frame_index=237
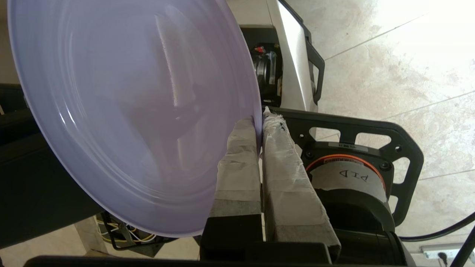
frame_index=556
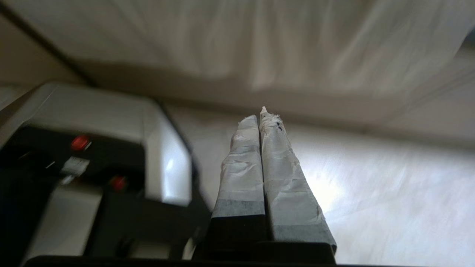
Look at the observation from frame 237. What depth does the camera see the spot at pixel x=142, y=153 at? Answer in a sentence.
Along the camera's viewing axis, the spot at pixel x=142, y=153 is 0.21 meters out.
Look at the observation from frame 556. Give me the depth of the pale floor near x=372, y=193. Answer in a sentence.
Relative to the camera, the pale floor near x=372, y=193 sits at a depth of 0.70 meters.
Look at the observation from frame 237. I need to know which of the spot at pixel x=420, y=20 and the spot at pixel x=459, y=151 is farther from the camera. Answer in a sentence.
When the spot at pixel x=420, y=20 and the spot at pixel x=459, y=151 are compared by camera distance, the farther is the spot at pixel x=459, y=151.
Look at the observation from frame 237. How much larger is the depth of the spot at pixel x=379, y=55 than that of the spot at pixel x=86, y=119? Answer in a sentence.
The depth of the spot at pixel x=379, y=55 exceeds that of the spot at pixel x=86, y=119 by 0.71 meters.
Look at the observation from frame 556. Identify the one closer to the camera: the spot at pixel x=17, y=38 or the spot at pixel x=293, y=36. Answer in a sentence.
Looking at the spot at pixel x=17, y=38 and the spot at pixel x=293, y=36, what sits nearer the lens is the spot at pixel x=293, y=36.
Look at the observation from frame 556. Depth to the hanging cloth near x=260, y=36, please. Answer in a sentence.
Measured from the camera, the hanging cloth near x=260, y=36 is 0.35 meters away.
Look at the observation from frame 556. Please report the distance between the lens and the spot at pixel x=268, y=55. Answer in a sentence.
The camera is separated from the spot at pixel x=268, y=55 by 0.39 meters.
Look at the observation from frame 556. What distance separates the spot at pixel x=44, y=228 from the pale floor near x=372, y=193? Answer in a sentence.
In the real scene, the spot at pixel x=44, y=228 and the pale floor near x=372, y=193 are separated by 0.81 meters, point to point.
